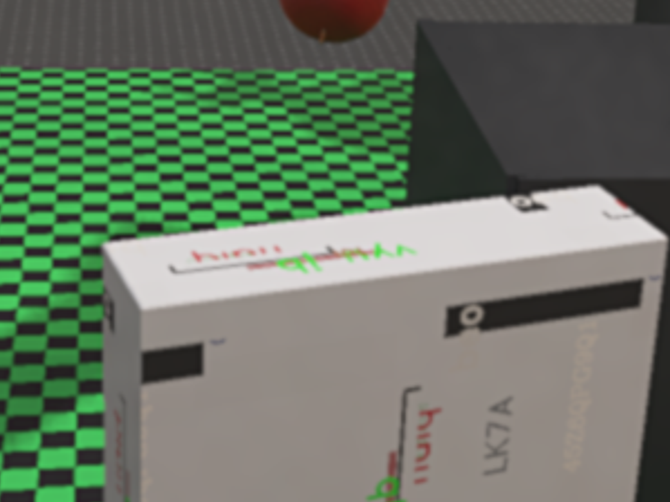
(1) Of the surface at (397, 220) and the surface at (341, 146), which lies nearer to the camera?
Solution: The surface at (397, 220)
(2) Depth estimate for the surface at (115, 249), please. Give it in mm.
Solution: About 564 millimeters
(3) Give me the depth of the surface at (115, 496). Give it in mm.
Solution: About 593 millimeters
